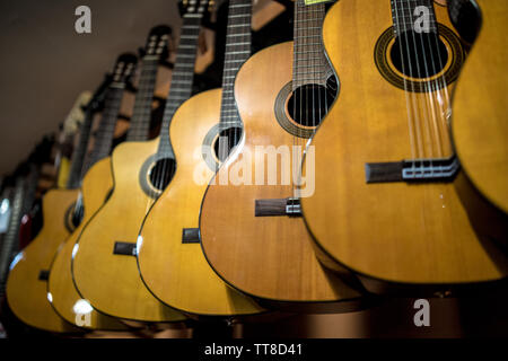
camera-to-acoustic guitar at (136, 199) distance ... 1.160 m
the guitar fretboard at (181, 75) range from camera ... 1.362 m
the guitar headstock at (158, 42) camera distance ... 1.689 m
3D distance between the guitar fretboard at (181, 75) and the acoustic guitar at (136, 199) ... 0.420 m
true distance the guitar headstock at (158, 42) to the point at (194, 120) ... 0.689 m
